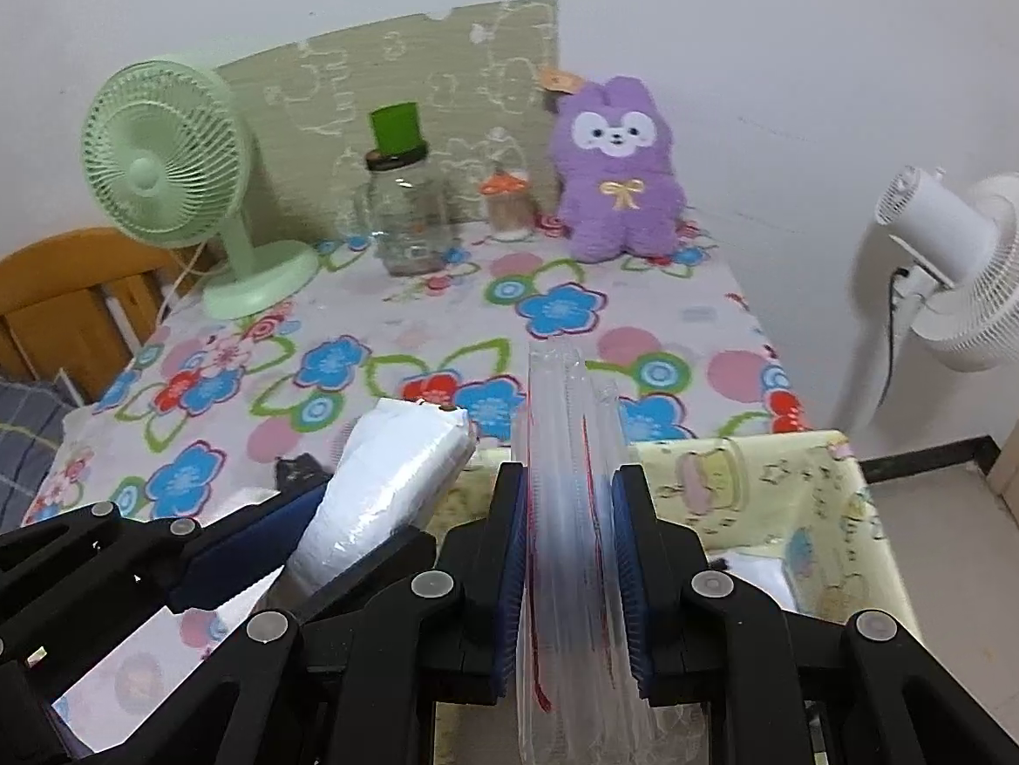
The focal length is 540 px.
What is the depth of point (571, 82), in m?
0.580
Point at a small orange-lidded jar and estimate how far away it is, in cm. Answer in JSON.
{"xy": [509, 198], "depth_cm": 59.1}
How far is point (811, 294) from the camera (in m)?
0.788
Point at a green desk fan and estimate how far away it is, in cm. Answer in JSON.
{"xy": [169, 167], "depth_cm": 39.8}
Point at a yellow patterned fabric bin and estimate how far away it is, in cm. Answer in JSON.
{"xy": [784, 474], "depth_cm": 23.4}
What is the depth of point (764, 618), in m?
0.068
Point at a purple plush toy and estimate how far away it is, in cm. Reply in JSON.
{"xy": [618, 167], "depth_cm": 54.3}
